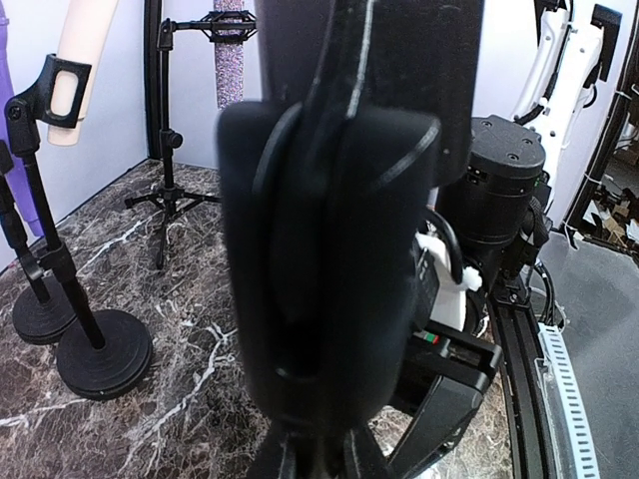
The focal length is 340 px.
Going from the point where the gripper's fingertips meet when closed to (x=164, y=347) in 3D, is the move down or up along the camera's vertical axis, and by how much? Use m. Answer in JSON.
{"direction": "down", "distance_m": 0.062}

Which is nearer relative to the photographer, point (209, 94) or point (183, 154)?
point (209, 94)

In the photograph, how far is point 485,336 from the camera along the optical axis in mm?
398

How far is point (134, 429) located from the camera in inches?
10.07

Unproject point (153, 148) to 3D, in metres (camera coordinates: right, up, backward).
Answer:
(-0.380, 0.224, -0.747)

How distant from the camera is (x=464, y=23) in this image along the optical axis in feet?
0.15

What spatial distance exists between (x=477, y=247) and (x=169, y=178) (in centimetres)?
43.6

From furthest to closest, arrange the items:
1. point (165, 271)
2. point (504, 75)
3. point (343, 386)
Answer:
1. point (504, 75)
2. point (165, 271)
3. point (343, 386)

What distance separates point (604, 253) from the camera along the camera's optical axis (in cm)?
61.7

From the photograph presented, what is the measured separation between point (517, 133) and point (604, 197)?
167.49 inches

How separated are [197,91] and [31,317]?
58.2 centimetres

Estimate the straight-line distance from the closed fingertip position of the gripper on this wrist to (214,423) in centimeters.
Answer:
23.6

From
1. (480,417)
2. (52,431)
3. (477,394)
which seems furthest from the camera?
(480,417)

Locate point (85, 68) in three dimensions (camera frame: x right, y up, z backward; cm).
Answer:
(-14.2, 10.8, -16.4)

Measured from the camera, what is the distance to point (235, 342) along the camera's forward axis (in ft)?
1.18

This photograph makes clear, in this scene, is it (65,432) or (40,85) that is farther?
(65,432)

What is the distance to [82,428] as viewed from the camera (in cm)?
24.1

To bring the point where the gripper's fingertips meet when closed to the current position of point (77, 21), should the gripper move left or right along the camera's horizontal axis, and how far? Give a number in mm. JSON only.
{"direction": "left", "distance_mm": 147}

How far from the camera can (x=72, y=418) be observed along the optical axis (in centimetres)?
24.5

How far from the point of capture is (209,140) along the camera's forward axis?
758 mm

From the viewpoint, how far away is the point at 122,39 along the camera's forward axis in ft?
1.79

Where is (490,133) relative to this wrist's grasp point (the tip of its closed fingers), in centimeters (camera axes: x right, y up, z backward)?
(9.9, 11.5, -7.6)

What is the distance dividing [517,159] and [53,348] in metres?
0.46

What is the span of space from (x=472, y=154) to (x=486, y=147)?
13 millimetres

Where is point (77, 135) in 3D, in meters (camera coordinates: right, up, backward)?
(-0.162, 0.073, -0.191)

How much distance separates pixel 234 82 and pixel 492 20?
48.7 cm

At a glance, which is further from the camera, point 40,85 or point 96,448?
point 96,448
